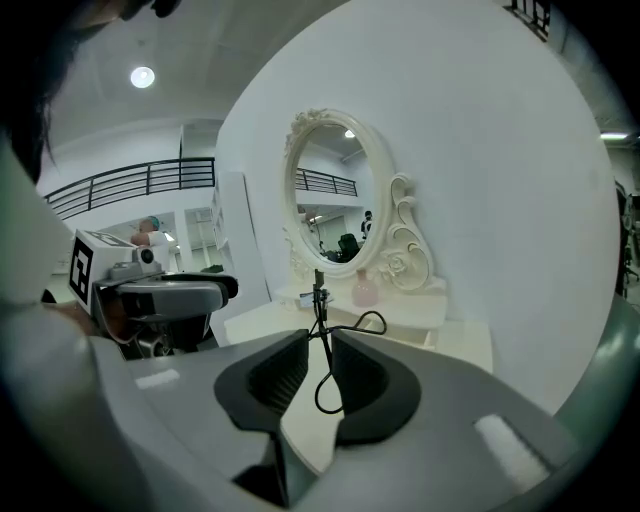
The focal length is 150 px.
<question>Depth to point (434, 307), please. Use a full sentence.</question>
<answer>Relative to the camera, point (434, 307) sits at a depth of 29.8 cm.</answer>
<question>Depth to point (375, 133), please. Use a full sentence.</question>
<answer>Relative to the camera, point (375, 133) sits at a depth of 35.1 cm.</answer>
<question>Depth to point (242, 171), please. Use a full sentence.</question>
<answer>Relative to the camera, point (242, 171) sits at a depth of 134.4 cm.</answer>
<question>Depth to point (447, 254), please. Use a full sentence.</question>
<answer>Relative to the camera, point (447, 254) sits at a depth of 32.2 cm.</answer>
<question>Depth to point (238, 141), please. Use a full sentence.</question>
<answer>Relative to the camera, point (238, 141) sits at a depth of 133.8 cm.</answer>
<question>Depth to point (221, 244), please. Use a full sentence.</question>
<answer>Relative to the camera, point (221, 244) sits at a depth of 155.7 cm.</answer>
